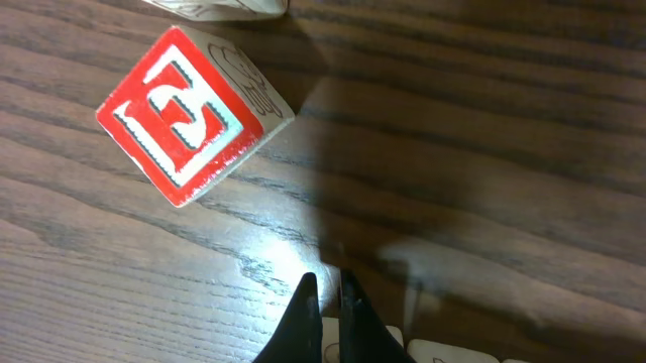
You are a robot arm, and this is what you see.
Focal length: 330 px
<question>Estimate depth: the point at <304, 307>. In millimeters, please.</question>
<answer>Approx. 73 millimeters</answer>
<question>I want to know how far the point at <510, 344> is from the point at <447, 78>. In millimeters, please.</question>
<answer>Approx. 87 millimeters</answer>
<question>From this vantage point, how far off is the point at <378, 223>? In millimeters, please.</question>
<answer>Approx. 102 millimeters</answer>
